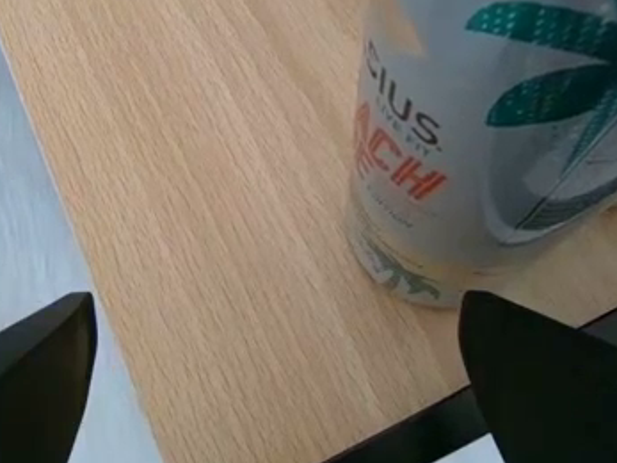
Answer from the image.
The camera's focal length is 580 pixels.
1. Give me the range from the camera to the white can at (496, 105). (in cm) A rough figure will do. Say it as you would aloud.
Eight centimetres.
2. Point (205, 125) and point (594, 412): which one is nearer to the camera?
Point (594, 412).
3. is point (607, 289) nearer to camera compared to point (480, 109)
No.
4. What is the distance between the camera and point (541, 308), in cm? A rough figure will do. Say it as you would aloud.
Eighteen centimetres.
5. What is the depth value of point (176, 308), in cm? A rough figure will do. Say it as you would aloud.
Eighteen centimetres.
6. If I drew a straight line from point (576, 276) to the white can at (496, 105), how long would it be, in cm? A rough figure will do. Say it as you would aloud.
Twelve centimetres.
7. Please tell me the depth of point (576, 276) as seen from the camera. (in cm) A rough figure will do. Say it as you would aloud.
Nineteen centimetres.
